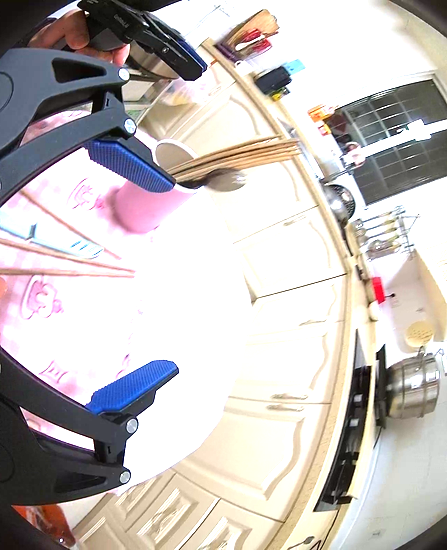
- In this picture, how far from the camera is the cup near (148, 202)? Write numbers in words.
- Twenty-two centimetres
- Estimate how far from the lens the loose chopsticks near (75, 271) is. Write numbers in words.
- Nineteen centimetres
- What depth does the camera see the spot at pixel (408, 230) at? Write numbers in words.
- One hundred twenty-three centimetres
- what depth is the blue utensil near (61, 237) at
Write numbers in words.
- Eighteen centimetres
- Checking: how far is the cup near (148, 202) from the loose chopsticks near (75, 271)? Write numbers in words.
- Twelve centimetres
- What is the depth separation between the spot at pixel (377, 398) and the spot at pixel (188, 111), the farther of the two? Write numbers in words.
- Forty-six centimetres
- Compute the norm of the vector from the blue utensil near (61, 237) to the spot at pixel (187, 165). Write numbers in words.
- Eighteen centimetres
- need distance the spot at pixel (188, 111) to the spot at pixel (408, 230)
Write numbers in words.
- One hundred eighty centimetres
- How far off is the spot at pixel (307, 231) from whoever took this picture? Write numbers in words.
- One hundred twelve centimetres
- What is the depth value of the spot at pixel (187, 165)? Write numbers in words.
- Twenty-four centimetres
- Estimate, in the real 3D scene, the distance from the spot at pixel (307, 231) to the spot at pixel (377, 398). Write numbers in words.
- Ninety-one centimetres
